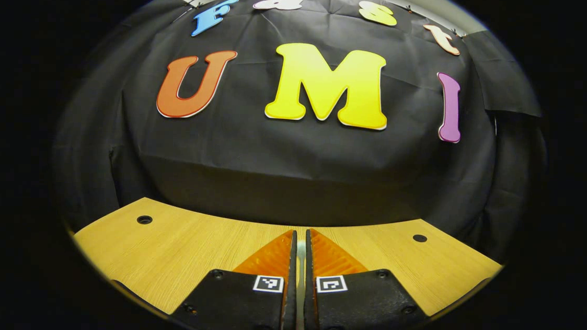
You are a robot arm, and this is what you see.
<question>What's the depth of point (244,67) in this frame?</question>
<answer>16.6 in</answer>
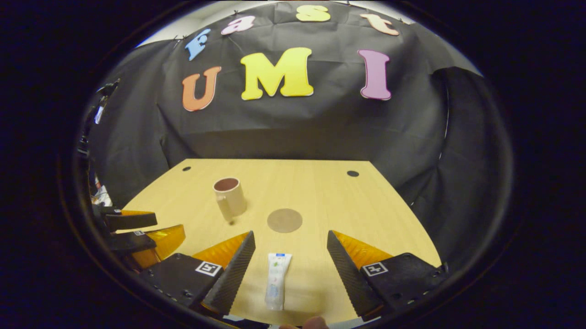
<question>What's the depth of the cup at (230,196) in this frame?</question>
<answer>12.8 in</answer>
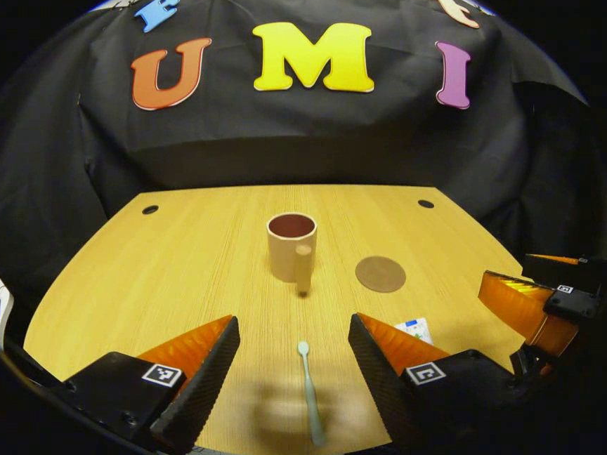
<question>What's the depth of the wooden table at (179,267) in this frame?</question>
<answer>14.1 in</answer>
